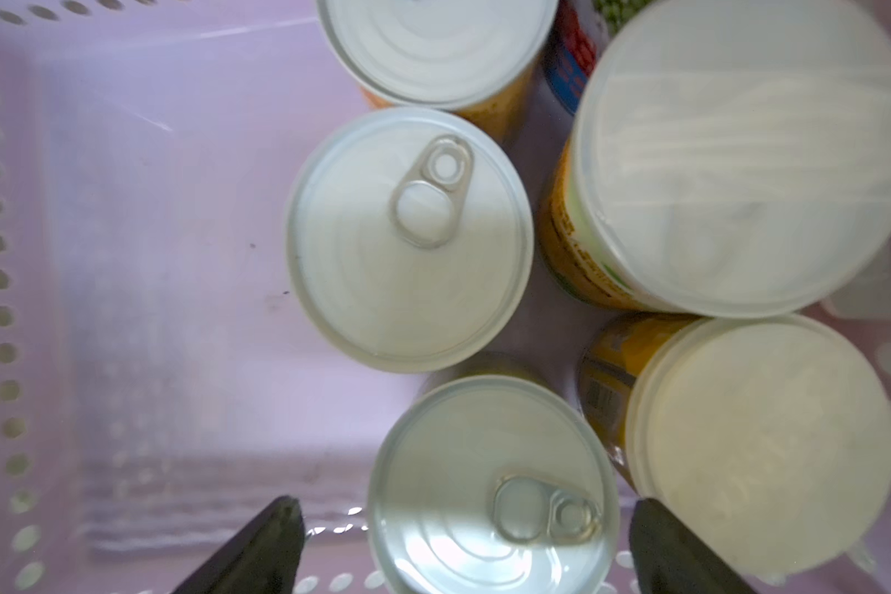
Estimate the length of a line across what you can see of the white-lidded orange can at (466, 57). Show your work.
True size ≈ 6.1 cm
Opposite edges: (337, 57), (537, 57)
Size in pixels = 537 − 337 = 200 px
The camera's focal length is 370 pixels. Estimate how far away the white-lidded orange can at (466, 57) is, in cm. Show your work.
Depth = focal length × true size ÷ size in pixels = 370 × 6.1 ÷ 200 = 11.3 cm
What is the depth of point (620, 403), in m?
0.114
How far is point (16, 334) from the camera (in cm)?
16.6
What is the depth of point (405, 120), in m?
0.113
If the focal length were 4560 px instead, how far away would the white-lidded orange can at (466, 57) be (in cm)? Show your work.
Depth = focal length × true size ÷ size in pixels = 4560 × 6.1 ÷ 200 = 139.1 cm
